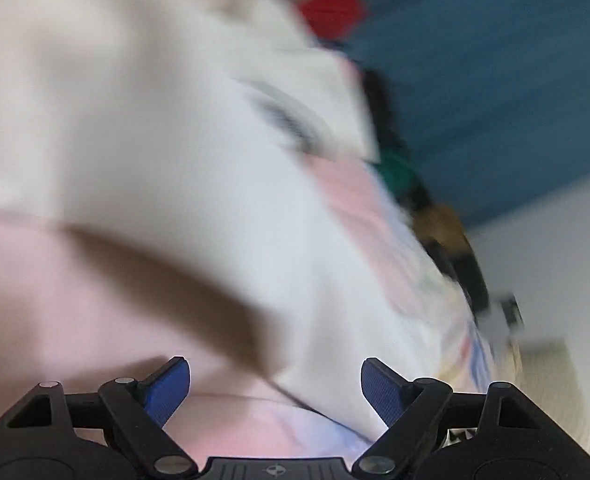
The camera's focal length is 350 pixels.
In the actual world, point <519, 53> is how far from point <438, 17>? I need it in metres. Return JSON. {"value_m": 0.49}
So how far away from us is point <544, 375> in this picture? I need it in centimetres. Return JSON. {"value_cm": 147}
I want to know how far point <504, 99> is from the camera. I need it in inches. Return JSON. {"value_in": 62}
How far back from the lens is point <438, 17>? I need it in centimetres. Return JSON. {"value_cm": 137}
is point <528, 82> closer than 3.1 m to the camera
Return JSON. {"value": true}
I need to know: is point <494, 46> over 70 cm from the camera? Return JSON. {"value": true}
